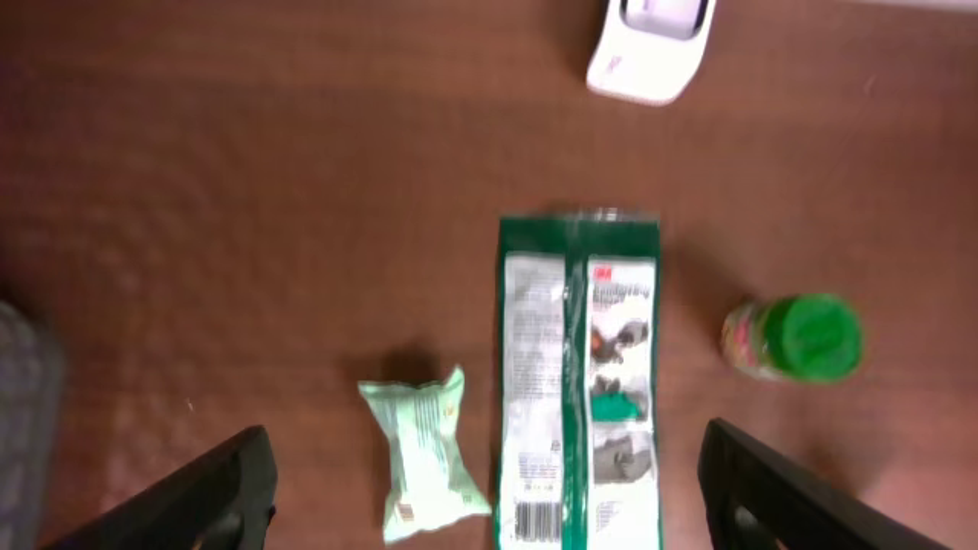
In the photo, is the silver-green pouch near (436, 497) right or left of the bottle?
left

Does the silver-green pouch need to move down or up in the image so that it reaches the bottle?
up

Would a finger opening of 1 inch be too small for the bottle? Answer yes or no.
yes

